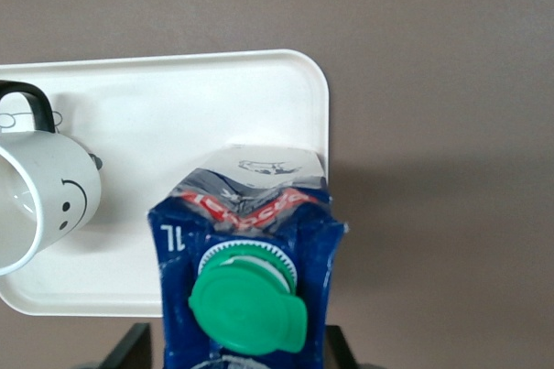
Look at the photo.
Question: Which side edge of the image does the cup fail to be nearer to than the green cap at x=245, y=305, left or right?
Answer: right

Question: If an ultrasonic sensor beside the lens pinged both, which echo would return last: the cup or the green cap at x=245, y=305?
Answer: the cup

Question: Suppose scene points in front of the lens get negative z values. Which object's z is the maximum of the two, the cup or the green cap at x=245, y=305?
Answer: the green cap

Question: Would a person facing the camera need to reach to their right to get the cup?
Answer: yes

